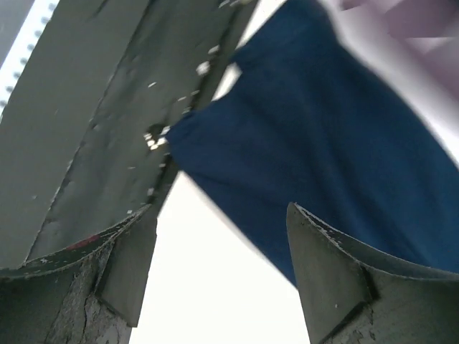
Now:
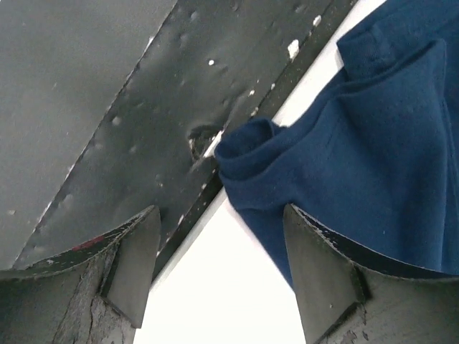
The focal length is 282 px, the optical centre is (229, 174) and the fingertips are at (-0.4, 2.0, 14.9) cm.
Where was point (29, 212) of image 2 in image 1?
[44, 196]
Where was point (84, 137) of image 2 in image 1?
[77, 140]
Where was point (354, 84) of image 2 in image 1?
[251, 81]
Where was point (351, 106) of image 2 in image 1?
[251, 94]
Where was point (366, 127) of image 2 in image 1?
[264, 105]
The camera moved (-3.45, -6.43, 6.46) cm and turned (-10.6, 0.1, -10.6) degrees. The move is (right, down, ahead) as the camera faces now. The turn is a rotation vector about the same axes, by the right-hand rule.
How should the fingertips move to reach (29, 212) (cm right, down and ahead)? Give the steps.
Same point in image 1: (44, 196)
Lens distortion: small
With the camera's turn undone = (44, 196) rotated by (10.6, -0.1, 10.6) degrees = (45, 109)
Parallax in y = 109 - 212 = -103 px
Pixels from centre = 109 - 174 = -65 px
Depth = (focal length · move down - pixels from centre · move ahead) / parallax = (282 · (-6.43) - (-65) · 6.46) / (-103) = (-1813.26 - (-419.9)) / (-103) = -1393.36 / (-103) = 13.5 cm
Right of the camera = (x - centre x) · depth / focal length = (29 - 229) · 13.5 / 282 = -9.6 cm
Down from the camera = (y - centre y) · depth / focal length = (212 - 174) · 13.5 / 282 = 1.8 cm
Offset = (right, down, depth) - fingertips = (-9.6, 1.8, 13.5) - (-0.4, 2.0, 14.9) = (-9.2, -0.2, -1.4) cm
Is that point where the fingertips would close? no
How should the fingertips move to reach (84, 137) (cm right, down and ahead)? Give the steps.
Same point in image 1: (77, 140)
Lens distortion: small
With the camera's turn undone = (77, 140) rotated by (10.6, -0.1, 10.6) degrees = (83, 56)
Parallax in y = 56 - 137 = -81 px
Pixels from centre = 56 - 174 = -118 px
Depth = (focal length · move down - pixels from centre · move ahead) / parallax = (282 · (-6.43) - (-118) · 6.46) / (-81) = (-1813.26 - (-762.28)) / (-81) = -1050.98 / (-81) = 13.0 cm
Right of the camera = (x - centre x) · depth / focal length = (84 - 229) · 13.0 / 282 = -6.7 cm
Down from the camera = (y - centre y) · depth / focal length = (137 - 174) · 13.0 / 282 = -1.7 cm
Offset = (right, down, depth) - fingertips = (-6.7, -1.7, 13.0) - (-0.4, 2.0, 14.9) = (-6.3, -3.7, -1.9) cm
Is that point where the fingertips would close? no
